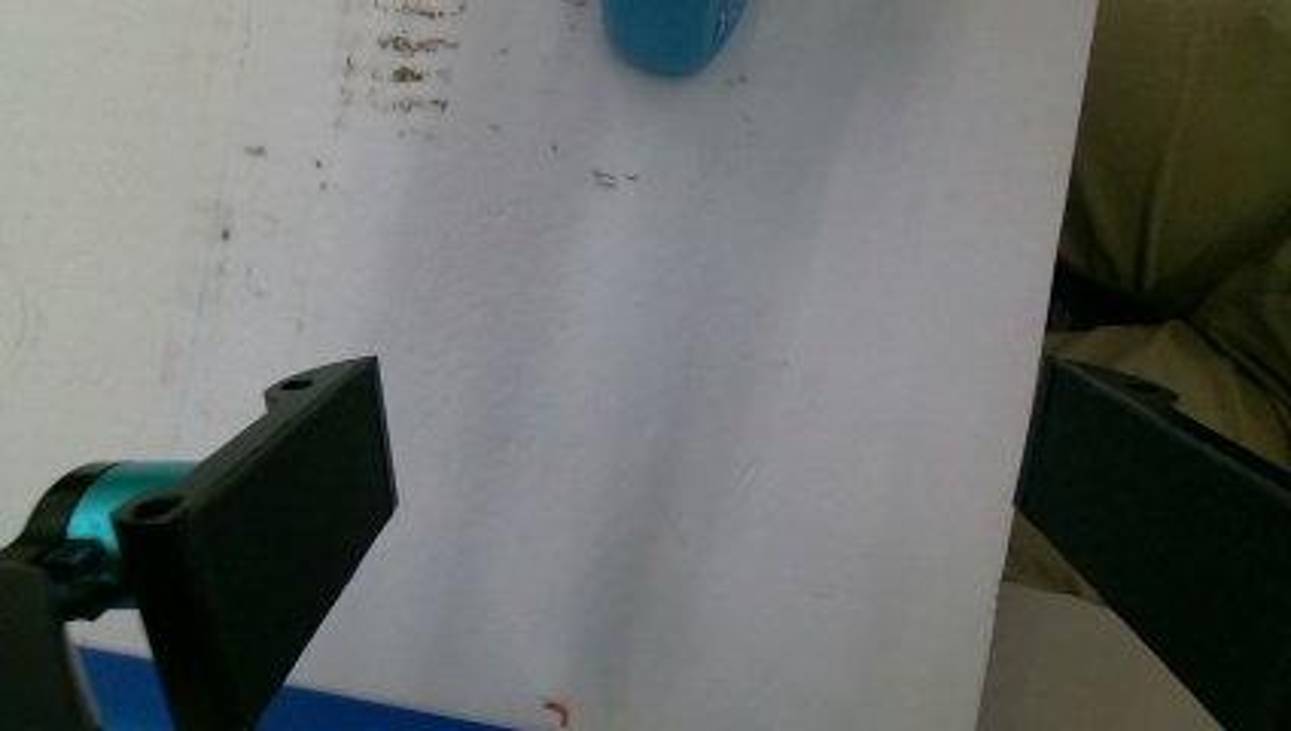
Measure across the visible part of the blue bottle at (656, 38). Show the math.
Real size ≈ 3.9 cm
Opposite edges: (610, 38), (726, 38)
Size in pixels = 726 - 610 = 116 px
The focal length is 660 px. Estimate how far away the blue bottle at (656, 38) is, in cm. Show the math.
Depth = focal length * real size / size in pixels = 660 * 3.9 / 116 = 22.2 cm
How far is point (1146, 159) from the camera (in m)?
0.37
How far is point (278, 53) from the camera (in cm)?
23.7
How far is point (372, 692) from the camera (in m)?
0.23
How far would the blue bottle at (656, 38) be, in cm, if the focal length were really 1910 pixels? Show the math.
Depth = focal length * real size / size in pixels = 1910 * 3.9 / 116 = 64.2 cm
